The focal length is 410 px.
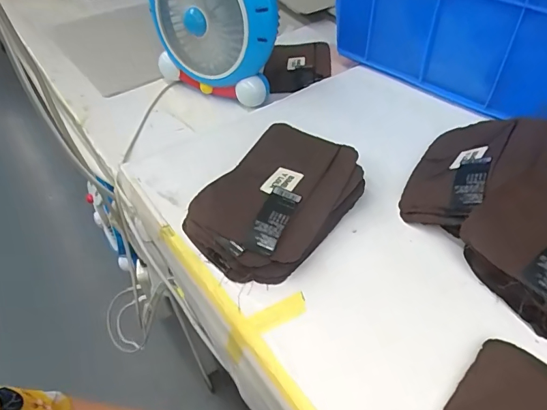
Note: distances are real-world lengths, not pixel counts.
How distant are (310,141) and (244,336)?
0.273m

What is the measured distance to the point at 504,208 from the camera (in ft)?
1.431

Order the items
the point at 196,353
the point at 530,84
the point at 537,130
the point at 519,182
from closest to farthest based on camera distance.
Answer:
the point at 519,182 → the point at 537,130 → the point at 530,84 → the point at 196,353

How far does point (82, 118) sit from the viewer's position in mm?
731

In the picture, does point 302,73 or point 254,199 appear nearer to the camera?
point 254,199

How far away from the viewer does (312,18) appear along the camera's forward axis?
100.8 centimetres

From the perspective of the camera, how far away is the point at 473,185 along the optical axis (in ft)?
1.560

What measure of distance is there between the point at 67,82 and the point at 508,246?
0.818m

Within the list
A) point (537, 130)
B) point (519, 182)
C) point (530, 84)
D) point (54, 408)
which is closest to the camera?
point (54, 408)

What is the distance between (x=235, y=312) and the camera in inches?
16.71

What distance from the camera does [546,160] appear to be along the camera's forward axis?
0.472 metres

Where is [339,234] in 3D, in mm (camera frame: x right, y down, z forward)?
(78, 35, 492)

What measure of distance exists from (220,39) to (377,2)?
0.895 ft

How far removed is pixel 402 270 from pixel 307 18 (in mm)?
765

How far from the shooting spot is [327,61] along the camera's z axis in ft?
2.713

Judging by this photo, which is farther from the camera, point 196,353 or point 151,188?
point 196,353

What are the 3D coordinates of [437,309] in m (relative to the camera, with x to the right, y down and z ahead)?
(0.166, 0.106, 0.420)

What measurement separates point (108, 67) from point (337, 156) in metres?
0.654

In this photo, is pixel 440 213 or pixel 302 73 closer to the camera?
pixel 440 213

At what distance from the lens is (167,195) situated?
0.536 meters

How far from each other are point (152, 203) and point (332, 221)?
0.757ft

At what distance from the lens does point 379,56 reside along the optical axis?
29.59 inches

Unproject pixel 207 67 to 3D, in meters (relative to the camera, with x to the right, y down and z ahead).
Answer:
(-0.132, -0.272, 0.820)
